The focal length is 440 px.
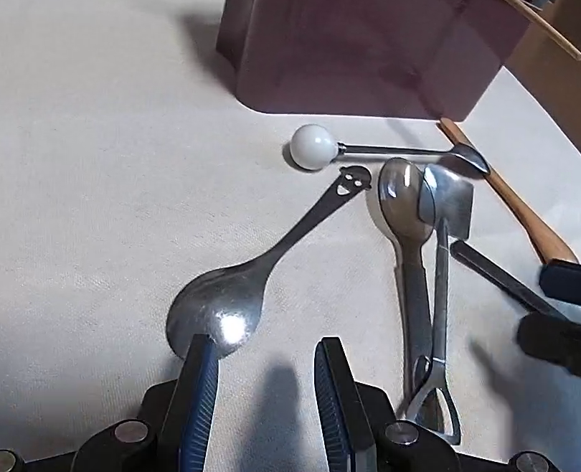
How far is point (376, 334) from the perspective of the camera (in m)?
0.17

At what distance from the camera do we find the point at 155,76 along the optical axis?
225mm

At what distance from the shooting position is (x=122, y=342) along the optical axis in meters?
0.13

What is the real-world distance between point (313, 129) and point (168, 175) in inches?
2.75

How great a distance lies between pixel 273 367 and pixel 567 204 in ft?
0.86

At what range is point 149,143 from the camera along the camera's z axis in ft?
0.63

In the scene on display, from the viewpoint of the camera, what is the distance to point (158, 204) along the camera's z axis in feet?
0.56

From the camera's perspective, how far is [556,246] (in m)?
0.23

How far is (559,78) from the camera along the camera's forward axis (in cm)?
55.9

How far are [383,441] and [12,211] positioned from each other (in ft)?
0.50

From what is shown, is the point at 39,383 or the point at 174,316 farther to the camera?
the point at 174,316

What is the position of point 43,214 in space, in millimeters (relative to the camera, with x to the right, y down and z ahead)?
(-95, -8, 151)

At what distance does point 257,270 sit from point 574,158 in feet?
1.11

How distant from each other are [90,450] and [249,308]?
0.289 ft

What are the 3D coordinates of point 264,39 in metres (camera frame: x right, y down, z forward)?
(-0.012, -0.095, 0.199)

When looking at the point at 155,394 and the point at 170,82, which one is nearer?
the point at 155,394

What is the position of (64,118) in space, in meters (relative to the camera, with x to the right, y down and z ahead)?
(-0.106, -0.056, 0.185)

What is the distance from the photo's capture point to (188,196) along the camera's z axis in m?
0.18

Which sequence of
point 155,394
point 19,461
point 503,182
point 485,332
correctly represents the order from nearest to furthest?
point 19,461
point 155,394
point 485,332
point 503,182

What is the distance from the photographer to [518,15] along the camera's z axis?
0.728 feet

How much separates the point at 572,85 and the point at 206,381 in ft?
2.39

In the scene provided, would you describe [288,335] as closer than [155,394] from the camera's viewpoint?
No

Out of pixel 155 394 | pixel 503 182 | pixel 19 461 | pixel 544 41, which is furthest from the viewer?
pixel 544 41
